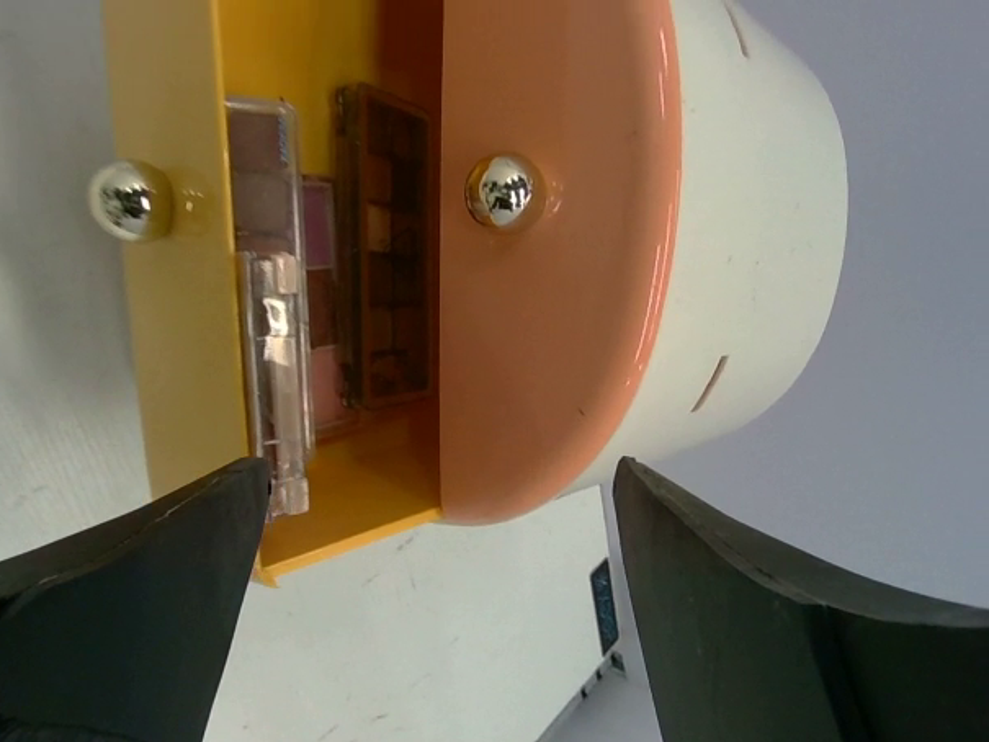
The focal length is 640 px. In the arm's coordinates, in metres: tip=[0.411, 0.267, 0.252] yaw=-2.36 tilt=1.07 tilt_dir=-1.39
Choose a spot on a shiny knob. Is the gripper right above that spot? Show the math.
Shiny knob: at (129, 195)
Where the gripper would land: (321, 448)
Gap right in the image ≈ -0.038 m
Gap up in the image ≈ 0.071 m
Image right, in the arm's axes = (cos(yaw), sin(yaw)) = (cos(-2.36), sin(-2.36)) = (-0.710, -0.704)
Image up, in the arm's axes = (-sin(yaw), cos(yaw)) = (0.704, -0.710)
Move = gap right × image right + gap up × image up = -0.038 × (-0.710, -0.704) + 0.071 × (0.704, -0.710) = (0.077, -0.024) m
New position = tip + move = (0.411, 0.267) + (0.077, -0.024) = (0.488, 0.243) m
Distance to move = √(0.077² + (-0.024)²) = 0.081 m
Lined up (within 0.02 m)? 0.081 ≥ 0.02, so no
